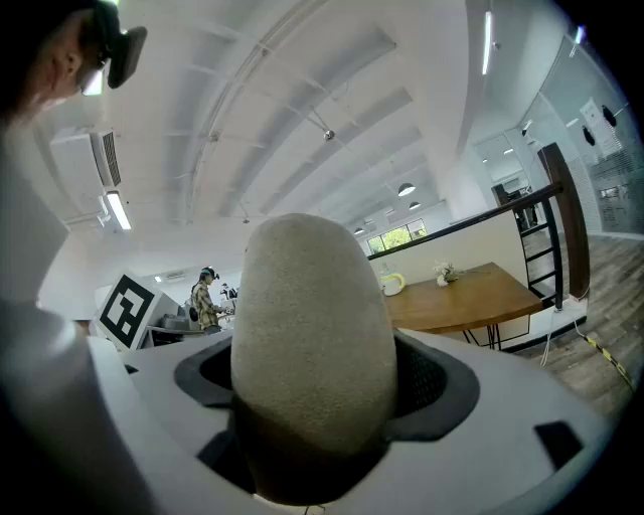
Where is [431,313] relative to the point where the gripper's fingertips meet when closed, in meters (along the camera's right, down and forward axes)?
(0.457, 0.183, 0.409)

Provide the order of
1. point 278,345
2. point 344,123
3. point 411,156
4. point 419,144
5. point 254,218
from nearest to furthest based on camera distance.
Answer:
point 278,345, point 344,123, point 419,144, point 411,156, point 254,218

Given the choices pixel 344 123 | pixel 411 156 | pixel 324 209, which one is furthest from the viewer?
pixel 324 209

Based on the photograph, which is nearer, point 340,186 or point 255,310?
point 255,310

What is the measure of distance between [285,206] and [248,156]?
94.27 inches

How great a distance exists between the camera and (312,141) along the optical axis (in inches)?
112.97

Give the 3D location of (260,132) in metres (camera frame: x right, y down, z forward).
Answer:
(-1.105, -2.253, 2.219)

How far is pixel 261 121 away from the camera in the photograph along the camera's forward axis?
2009 mm

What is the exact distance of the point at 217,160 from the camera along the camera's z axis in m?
2.352

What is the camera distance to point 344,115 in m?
2.425

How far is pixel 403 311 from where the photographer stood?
0.652m

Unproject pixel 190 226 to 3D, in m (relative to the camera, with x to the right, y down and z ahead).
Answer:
(-3.604, -0.791, 3.424)

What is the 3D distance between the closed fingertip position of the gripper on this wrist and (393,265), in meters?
1.014

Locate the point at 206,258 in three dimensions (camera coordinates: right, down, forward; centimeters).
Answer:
(-344.8, 8.3, 397.9)

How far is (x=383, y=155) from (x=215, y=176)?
4358mm

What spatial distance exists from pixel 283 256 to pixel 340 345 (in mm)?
58

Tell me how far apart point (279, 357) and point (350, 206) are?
6261 mm

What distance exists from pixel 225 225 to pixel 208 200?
113.5cm

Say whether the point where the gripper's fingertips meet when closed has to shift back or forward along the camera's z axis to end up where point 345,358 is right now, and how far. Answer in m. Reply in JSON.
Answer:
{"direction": "back", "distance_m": 0.037}

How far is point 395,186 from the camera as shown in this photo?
5029 mm

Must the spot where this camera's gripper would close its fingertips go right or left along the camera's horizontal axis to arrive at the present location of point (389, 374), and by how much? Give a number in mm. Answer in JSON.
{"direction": "right", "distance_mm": 48}

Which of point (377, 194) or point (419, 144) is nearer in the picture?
point (419, 144)

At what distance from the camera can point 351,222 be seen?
655.6 cm

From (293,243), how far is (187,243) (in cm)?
499.9

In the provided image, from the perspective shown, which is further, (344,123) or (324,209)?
(324,209)

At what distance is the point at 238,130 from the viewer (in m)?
1.989

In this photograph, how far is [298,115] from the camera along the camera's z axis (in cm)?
207.6
